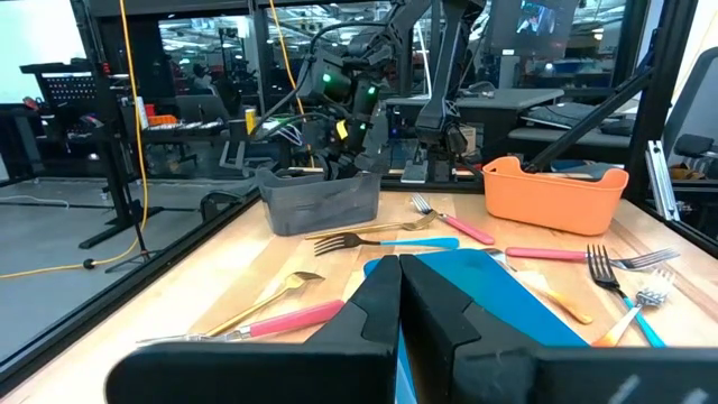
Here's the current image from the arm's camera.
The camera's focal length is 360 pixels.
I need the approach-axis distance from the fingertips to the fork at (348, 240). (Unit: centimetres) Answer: About 38.2 centimetres.
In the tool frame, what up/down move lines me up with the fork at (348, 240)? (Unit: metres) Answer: It's 0.171 metres down in the gripper's frame.
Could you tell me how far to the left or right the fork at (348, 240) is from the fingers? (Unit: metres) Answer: Close to 0.032 metres left.
